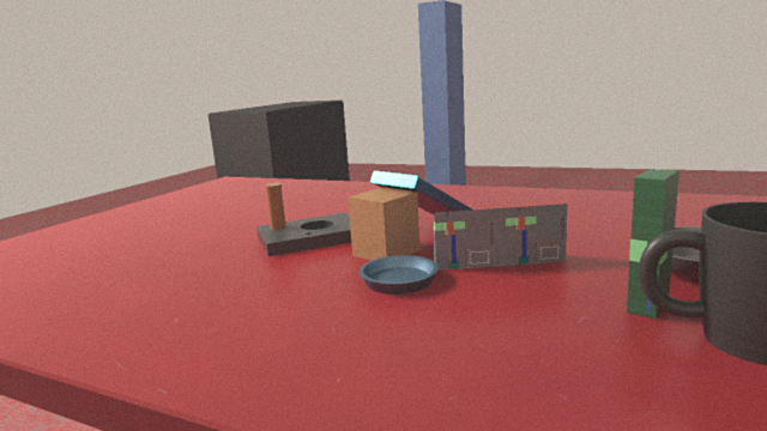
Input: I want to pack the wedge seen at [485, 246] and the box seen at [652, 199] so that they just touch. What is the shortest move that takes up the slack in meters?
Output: around 0.083 metres
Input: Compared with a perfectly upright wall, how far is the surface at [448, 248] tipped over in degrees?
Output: around 0 deg
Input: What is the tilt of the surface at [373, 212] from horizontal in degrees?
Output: around 90 deg
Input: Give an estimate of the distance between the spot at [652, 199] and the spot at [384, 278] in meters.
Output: around 0.204 metres
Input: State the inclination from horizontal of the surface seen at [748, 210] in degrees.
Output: around 90 deg
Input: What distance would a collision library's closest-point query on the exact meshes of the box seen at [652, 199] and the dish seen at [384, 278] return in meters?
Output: around 0.136 metres
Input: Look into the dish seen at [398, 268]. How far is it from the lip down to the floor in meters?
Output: around 0.008 metres
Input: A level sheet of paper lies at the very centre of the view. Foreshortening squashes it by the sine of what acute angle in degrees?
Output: around 15 deg
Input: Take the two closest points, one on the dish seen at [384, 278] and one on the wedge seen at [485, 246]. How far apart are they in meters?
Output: around 0.005 metres
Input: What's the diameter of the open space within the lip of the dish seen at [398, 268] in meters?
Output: around 0.057 metres
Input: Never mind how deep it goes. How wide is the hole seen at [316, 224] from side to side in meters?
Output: around 0.035 metres
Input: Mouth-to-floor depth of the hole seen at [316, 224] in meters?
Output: around 0.009 metres
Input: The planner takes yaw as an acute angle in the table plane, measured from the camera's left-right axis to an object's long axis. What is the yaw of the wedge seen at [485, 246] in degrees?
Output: around 2 deg
